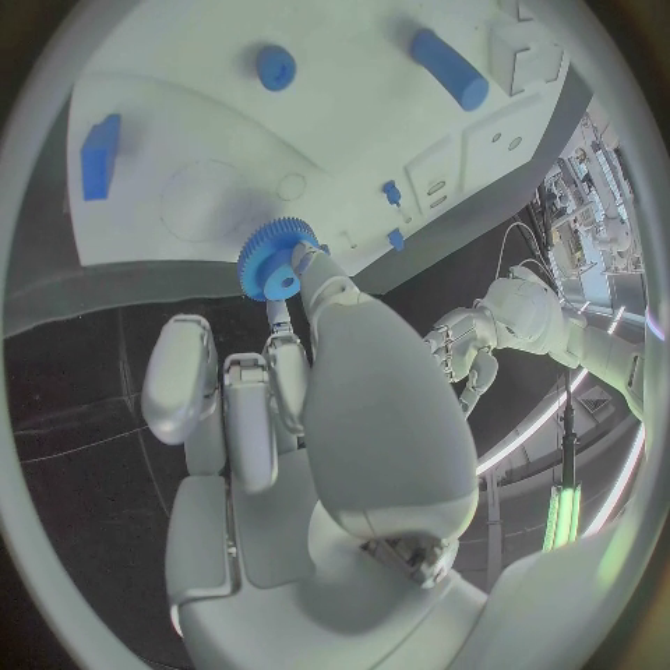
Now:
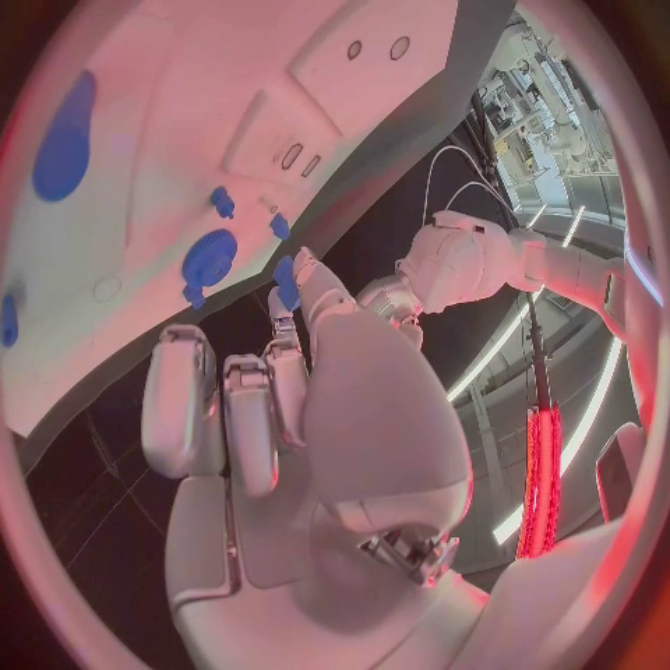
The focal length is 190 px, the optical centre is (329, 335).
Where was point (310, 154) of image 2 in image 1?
[443, 192]
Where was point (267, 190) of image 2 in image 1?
[407, 204]
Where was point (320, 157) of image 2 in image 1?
[446, 197]
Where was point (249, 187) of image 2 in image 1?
[402, 194]
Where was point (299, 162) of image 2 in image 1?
[436, 195]
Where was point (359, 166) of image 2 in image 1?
[454, 219]
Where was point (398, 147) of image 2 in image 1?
[481, 213]
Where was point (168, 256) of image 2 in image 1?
[336, 205]
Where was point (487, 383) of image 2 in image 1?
[505, 475]
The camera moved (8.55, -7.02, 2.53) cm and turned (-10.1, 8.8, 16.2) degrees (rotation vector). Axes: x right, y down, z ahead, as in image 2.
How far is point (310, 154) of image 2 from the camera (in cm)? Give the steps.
Match in image 1: (443, 192)
Lens distortion: too large to triangulate
Estimated depth ≈ 15.1 cm
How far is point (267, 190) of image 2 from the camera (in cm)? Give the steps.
Match in image 1: (407, 204)
Lens distortion: too large to triangulate
Estimated depth ≈ 16.5 cm
